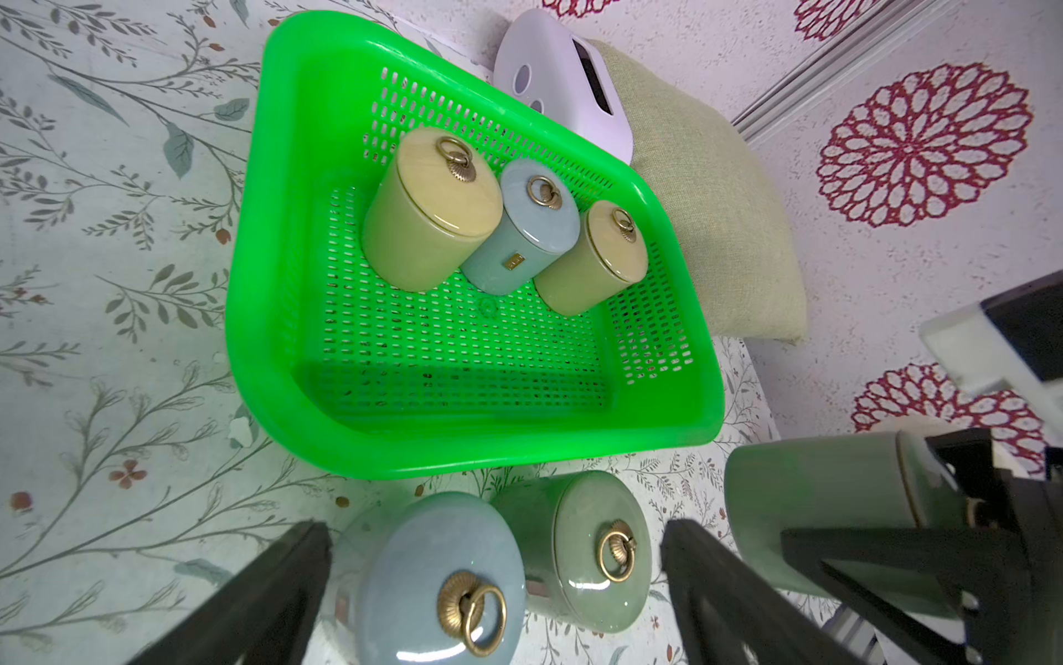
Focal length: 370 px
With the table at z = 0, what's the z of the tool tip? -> 169mm
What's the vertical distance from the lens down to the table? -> 258mm
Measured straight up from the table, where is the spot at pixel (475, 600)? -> 100mm
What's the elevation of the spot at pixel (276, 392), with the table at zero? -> 96mm
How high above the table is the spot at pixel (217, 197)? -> 0mm
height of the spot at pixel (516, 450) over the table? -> 99mm
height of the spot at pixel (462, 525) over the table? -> 90mm
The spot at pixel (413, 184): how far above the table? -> 89mm
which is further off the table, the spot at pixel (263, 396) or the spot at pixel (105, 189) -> the spot at pixel (263, 396)
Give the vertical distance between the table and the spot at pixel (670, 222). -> 95mm
